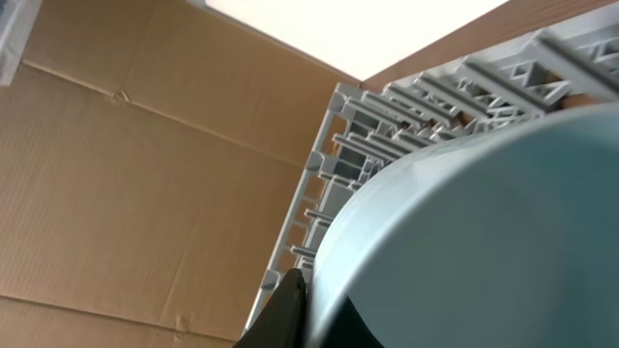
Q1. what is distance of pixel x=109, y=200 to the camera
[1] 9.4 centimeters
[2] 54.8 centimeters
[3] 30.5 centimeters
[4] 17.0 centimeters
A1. 2

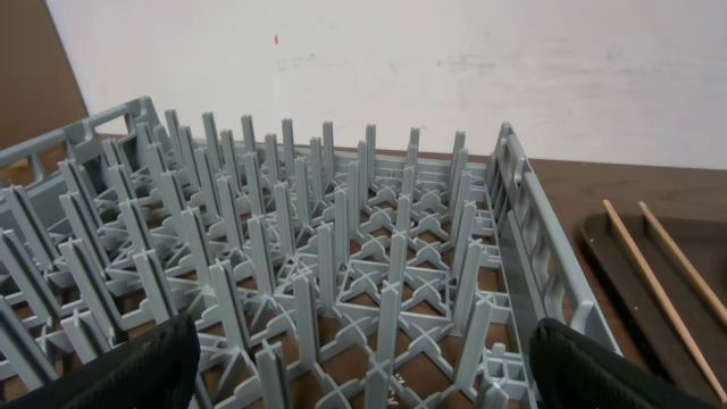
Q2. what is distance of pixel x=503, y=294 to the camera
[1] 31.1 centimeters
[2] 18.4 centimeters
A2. 1

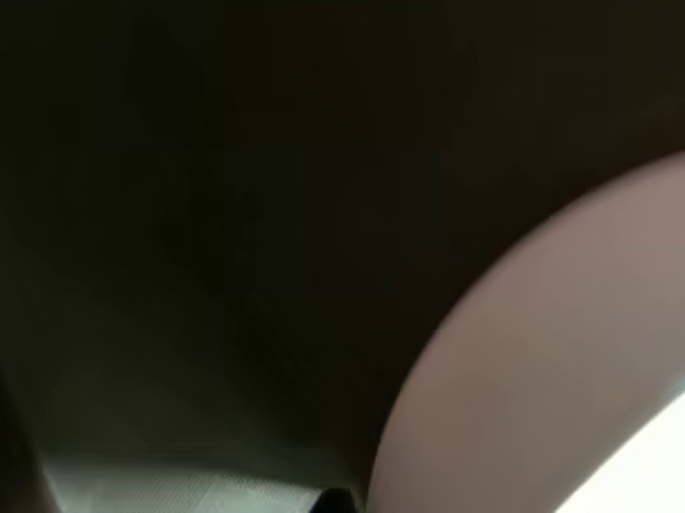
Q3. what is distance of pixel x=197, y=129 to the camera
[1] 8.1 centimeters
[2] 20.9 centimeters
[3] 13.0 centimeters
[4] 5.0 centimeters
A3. 1

